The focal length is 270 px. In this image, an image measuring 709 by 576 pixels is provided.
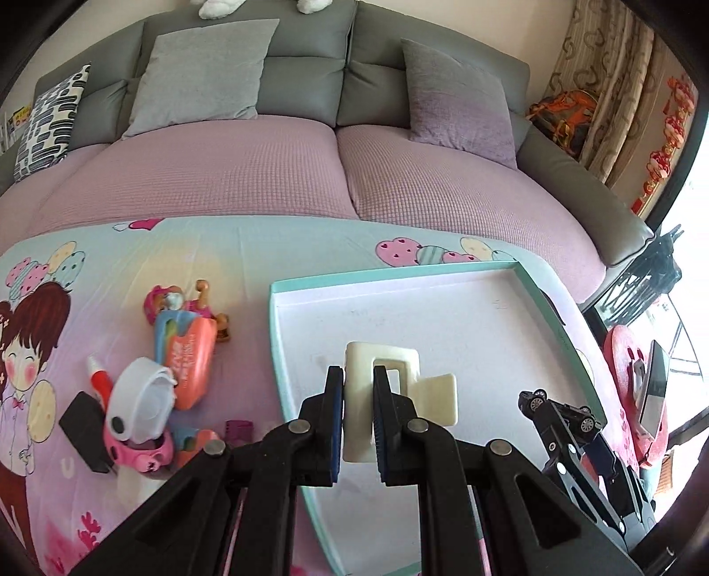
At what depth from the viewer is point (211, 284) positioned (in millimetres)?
232

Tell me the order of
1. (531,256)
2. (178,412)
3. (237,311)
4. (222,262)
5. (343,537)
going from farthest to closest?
(531,256)
(222,262)
(237,311)
(178,412)
(343,537)

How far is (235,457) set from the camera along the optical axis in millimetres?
66

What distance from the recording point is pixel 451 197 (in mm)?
441

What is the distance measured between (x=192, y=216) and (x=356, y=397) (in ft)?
1.04

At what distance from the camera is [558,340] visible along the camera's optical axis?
24.7 centimetres

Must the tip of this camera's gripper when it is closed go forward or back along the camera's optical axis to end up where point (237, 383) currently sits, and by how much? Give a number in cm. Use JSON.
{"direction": "forward", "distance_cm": 5.6}

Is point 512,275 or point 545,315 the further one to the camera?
point 512,275

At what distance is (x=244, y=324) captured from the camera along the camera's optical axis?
8.54 inches

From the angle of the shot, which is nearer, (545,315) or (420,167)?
(545,315)

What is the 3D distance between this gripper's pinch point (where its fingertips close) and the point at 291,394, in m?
0.08

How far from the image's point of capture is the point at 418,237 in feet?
1.10

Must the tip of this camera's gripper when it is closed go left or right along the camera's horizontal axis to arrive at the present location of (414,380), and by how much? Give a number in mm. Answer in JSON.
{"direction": "right", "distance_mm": 28}

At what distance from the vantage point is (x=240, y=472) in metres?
0.06

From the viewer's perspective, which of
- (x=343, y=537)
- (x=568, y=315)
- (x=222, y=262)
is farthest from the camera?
(x=568, y=315)

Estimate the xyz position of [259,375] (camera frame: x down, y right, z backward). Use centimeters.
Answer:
(5.3, -7.2, -19.5)

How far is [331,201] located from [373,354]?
337 mm

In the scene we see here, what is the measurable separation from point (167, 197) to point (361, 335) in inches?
13.81

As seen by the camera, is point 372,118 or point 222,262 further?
point 372,118

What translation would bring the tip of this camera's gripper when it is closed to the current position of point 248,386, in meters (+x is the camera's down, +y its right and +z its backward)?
(0.026, -0.078, -0.057)

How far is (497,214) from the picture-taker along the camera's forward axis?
1.487ft

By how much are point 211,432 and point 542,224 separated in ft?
2.25

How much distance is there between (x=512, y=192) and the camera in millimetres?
540

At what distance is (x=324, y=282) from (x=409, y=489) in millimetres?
177

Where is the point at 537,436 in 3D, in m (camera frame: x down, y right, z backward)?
(0.123, 0.173, -0.190)

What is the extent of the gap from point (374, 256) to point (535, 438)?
252 mm

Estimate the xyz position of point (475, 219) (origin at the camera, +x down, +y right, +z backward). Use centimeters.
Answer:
(-15.3, 21.8, -43.5)
